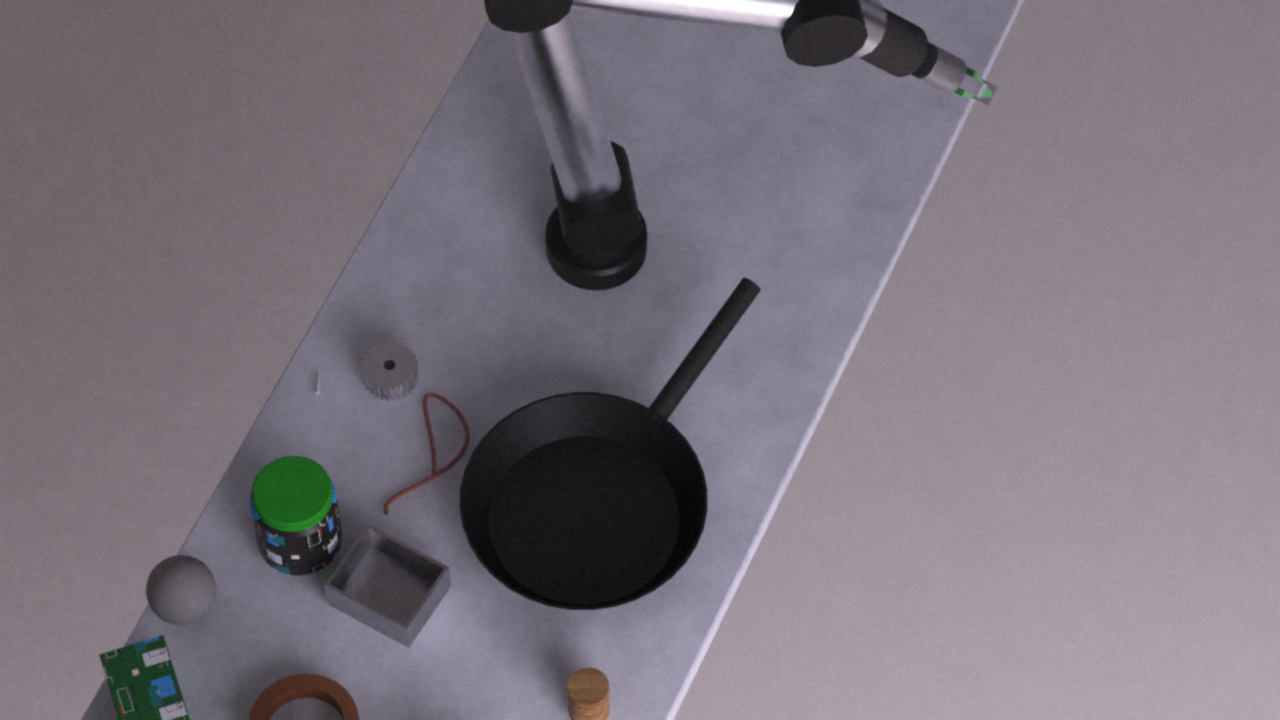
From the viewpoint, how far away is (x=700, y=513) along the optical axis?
11.203ft

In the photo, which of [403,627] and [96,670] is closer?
[403,627]

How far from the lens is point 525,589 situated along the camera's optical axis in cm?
339.8

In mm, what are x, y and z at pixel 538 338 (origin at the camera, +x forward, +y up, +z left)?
(3560, 22, 102)

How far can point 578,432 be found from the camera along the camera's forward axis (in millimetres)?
3496

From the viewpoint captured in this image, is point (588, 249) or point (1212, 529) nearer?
point (588, 249)

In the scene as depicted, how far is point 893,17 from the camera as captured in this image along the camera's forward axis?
10.937 ft

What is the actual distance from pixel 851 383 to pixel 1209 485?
0.440 metres

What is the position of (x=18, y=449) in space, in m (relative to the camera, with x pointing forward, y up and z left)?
(4.188, -0.106, 0.735)

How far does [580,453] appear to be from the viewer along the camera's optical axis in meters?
3.488

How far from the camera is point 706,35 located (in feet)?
12.315

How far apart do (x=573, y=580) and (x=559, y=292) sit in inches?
13.00

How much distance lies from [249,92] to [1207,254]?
1210 mm

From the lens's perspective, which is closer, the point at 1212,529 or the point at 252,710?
the point at 252,710

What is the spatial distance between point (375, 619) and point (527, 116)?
614 millimetres

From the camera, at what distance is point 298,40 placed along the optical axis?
4495mm

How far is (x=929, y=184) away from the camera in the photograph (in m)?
3.661
